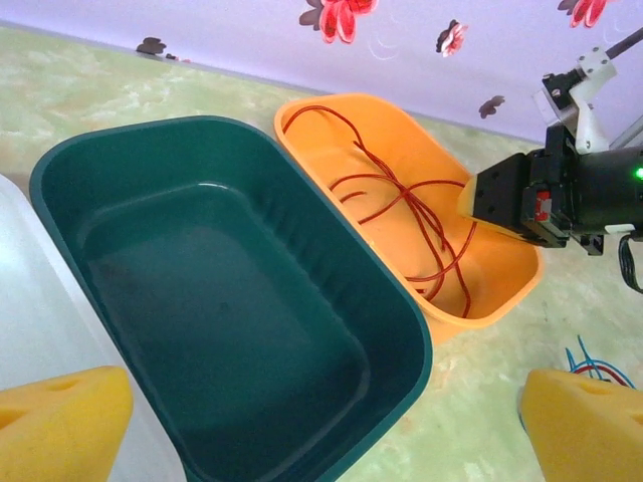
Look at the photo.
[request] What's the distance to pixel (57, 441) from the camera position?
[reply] Roughly 2.8in from the viewpoint.
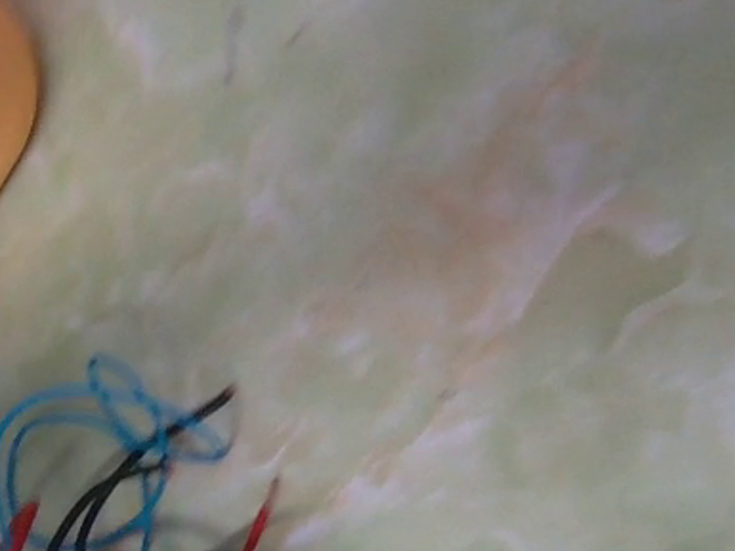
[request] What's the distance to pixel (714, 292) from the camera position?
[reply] Roughly 7.3in from the viewpoint.
